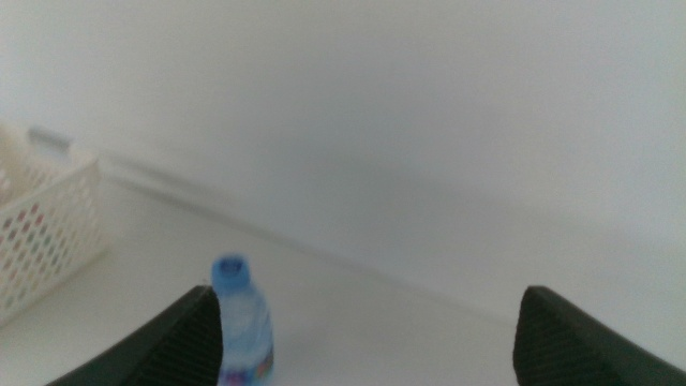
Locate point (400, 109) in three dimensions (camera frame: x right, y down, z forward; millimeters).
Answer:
(58, -84, 490)

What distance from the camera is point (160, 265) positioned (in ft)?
2.063

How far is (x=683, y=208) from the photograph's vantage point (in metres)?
0.421

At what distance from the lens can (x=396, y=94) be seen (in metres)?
0.483

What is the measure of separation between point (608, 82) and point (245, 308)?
35.4 centimetres

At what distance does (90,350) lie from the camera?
0.522 m

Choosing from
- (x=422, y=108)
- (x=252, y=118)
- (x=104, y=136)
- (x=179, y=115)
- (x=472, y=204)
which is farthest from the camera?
(x=104, y=136)

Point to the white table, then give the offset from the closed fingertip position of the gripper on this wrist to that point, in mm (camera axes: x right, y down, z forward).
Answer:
(354, 332), offset (7, 134, 455)

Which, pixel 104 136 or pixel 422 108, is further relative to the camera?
pixel 104 136

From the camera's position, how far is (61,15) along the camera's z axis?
63.2 centimetres

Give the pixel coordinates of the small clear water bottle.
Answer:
(241, 321)

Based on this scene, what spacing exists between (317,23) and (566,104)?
24.4 centimetres

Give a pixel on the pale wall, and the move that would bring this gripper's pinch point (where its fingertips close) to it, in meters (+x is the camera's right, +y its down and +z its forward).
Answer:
(407,128), offset (0.060, -0.098, 0.379)

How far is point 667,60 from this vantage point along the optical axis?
14.52 inches

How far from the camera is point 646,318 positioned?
493 millimetres

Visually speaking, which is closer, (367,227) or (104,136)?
(367,227)

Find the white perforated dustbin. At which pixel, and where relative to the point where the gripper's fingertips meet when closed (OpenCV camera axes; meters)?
[44, 232], offset (-0.341, 0.013, 0.428)

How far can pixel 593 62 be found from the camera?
1.285 feet

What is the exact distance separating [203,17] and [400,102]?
0.783 feet

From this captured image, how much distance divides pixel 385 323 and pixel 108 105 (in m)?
0.483

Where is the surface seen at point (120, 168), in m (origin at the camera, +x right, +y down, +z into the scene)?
(-0.344, -0.037, 0.755)
